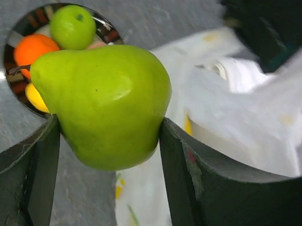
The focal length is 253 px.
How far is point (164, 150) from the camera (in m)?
0.128
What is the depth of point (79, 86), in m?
0.127
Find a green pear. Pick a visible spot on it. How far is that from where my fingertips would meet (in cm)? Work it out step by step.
Where the fingertips would meet: pixel (111, 125), depth: about 14.9 cm
Green pear: pixel (102, 99), depth: about 12.1 cm
Forward = object depth - fingertip depth = 12.1 - 14.9 = -2.8 cm
Right of the fingertips: about -0.4 cm
Down from the fingertips: about -1.6 cm
Distance = sqrt(forward^2 + right^2 + down^2) = sqrt((-2.8)^2 + (-0.4)^2 + (-1.6)^2) = 3.2 cm
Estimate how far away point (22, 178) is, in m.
0.081
